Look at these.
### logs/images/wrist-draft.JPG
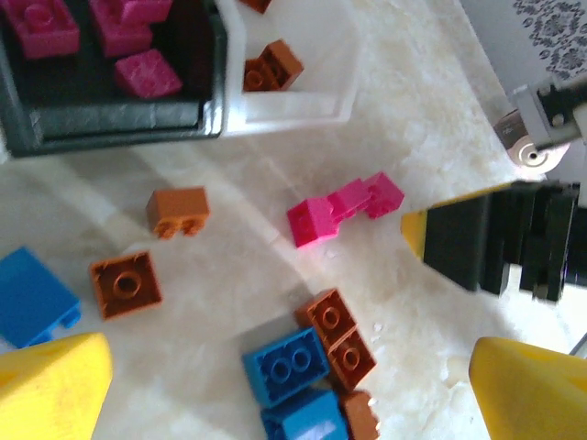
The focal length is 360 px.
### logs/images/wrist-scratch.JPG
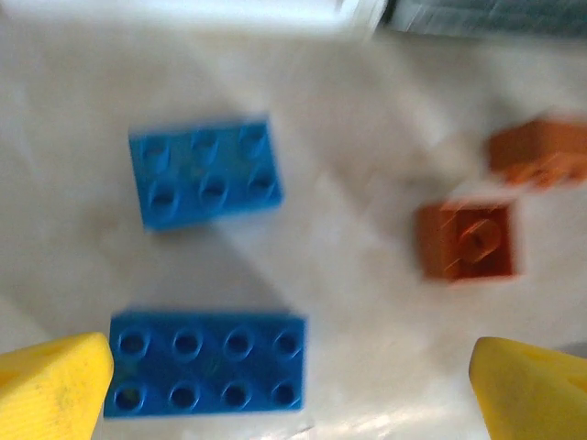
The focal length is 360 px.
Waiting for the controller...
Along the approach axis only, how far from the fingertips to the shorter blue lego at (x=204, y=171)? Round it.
5 cm.
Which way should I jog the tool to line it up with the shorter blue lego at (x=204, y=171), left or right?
Left.
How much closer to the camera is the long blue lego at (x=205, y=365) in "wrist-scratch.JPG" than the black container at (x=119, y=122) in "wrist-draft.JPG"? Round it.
10 cm.
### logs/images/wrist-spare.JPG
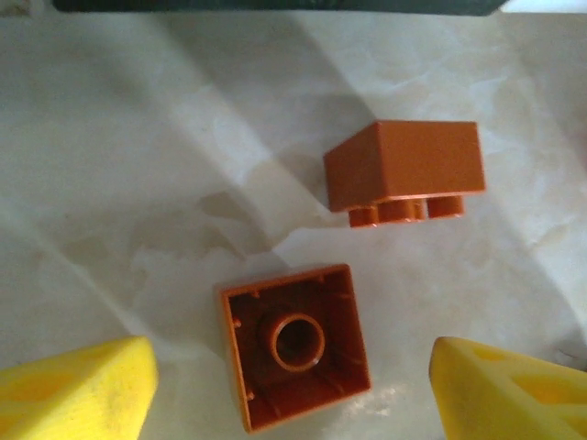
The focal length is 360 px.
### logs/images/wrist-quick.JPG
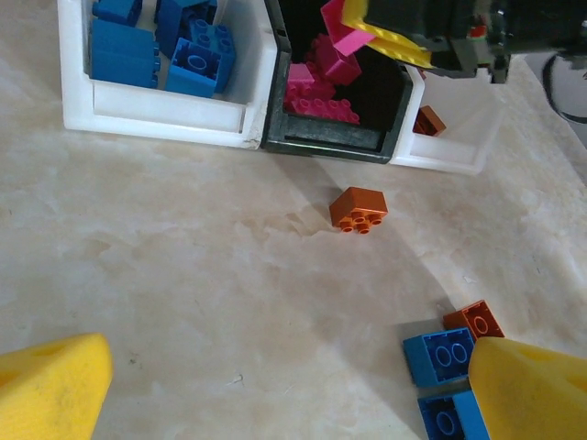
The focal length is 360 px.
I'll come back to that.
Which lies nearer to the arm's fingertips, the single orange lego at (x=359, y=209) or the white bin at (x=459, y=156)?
The single orange lego.
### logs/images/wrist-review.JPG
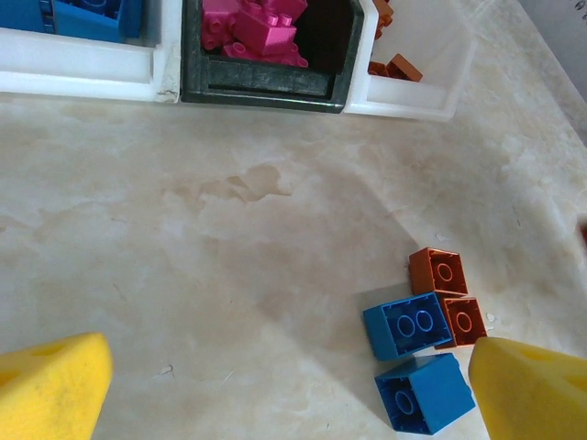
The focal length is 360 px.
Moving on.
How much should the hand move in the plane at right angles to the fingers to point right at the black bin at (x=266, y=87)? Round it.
Left by 2 cm / up by 5 cm.
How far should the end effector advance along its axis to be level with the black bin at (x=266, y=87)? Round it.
18 cm.
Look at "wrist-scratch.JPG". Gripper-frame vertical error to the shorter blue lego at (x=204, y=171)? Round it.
Up by 3 cm.
